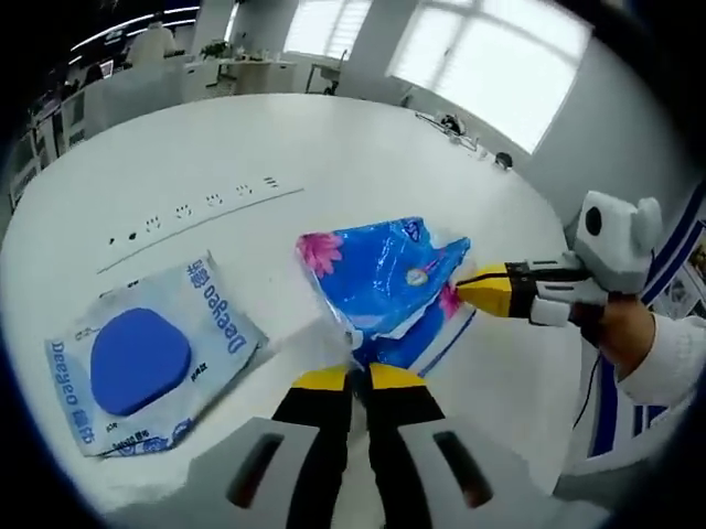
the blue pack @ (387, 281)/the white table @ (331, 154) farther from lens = the white table
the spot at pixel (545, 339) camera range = 27cm
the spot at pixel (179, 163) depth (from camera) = 26cm
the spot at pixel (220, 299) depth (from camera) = 15cm
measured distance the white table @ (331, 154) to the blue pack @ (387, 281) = 34cm
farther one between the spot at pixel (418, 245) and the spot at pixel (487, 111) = the spot at pixel (487, 111)
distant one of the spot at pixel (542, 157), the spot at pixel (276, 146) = the spot at pixel (542, 157)
